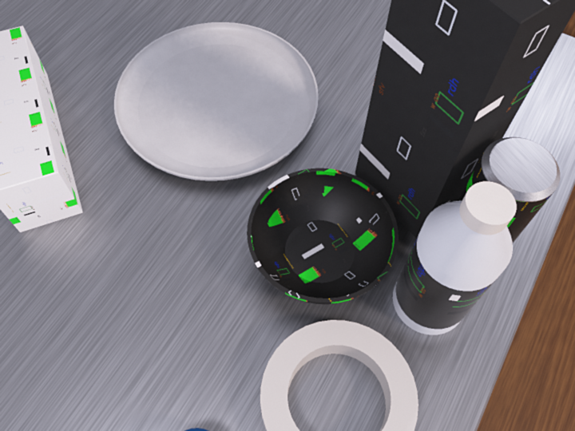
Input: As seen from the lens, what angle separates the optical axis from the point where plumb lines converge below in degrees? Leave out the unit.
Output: 29
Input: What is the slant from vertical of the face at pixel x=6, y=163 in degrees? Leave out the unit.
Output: 90
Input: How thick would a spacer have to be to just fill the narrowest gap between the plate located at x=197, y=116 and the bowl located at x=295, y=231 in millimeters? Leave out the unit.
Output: 37
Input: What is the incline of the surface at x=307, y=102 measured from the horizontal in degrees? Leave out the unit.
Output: 21
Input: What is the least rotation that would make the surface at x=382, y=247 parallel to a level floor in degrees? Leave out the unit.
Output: 54
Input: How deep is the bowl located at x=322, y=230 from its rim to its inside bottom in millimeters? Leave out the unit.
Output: 37
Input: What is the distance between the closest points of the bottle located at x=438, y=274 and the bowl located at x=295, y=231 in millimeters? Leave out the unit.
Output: 9
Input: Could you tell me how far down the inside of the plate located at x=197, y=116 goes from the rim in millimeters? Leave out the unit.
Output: 12
